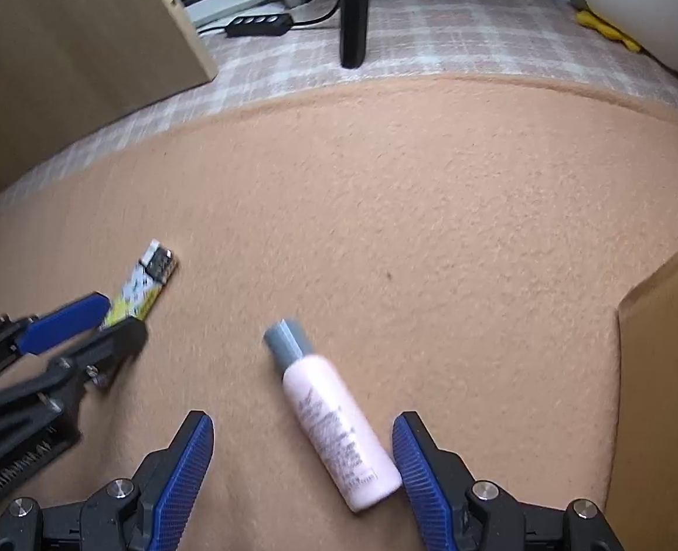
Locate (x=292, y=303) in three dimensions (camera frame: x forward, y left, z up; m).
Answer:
(0.148, 0.019, -0.012)

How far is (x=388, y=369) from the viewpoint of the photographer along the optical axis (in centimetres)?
12.8

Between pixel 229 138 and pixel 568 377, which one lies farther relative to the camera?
pixel 229 138

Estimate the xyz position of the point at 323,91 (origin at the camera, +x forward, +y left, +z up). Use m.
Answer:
(0.197, 0.007, 0.111)

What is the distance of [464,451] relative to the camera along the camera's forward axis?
0.360 ft

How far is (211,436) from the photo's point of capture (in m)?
0.108

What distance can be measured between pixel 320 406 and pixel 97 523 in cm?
7.6

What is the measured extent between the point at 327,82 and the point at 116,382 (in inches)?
8.33

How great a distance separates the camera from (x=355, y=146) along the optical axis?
0.568 feet

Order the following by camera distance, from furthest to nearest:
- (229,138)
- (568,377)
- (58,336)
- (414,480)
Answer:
(229,138) > (58,336) > (568,377) > (414,480)

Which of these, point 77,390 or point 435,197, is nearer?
point 77,390

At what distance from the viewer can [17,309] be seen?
0.218 metres

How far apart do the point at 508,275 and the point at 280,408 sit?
0.336 ft

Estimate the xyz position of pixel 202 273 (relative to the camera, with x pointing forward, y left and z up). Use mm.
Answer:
(168, 66, 2)

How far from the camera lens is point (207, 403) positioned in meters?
0.141

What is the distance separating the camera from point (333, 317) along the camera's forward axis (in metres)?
0.141

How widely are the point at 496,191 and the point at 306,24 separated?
0.708 feet

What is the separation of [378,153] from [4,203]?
19.32 inches

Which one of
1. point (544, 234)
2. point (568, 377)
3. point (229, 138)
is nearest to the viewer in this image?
point (568, 377)

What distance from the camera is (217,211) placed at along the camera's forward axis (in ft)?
0.592

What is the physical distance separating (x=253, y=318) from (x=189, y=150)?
0.429ft

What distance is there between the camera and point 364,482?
9.9 centimetres

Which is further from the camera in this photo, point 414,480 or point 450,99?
point 450,99
